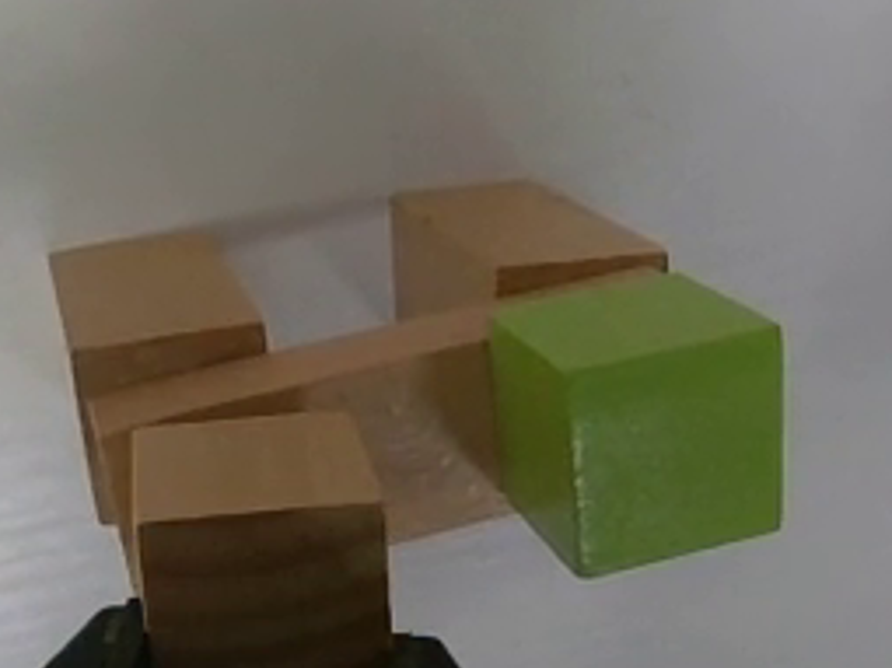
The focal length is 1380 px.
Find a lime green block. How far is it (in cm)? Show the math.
Location: (641, 389)
Opposite edges: (503, 440), (780, 406)
Size in pixels = sqrt((780 - 503)**2 + (440 - 406)**2) = 279 px
Physical size ~ 3.1 cm
Distance = focal length * physical size / size in pixels = 1380 * 3.1 / 279 = 15.3 cm
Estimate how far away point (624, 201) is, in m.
0.229
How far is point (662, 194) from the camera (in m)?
0.230
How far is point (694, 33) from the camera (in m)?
0.220
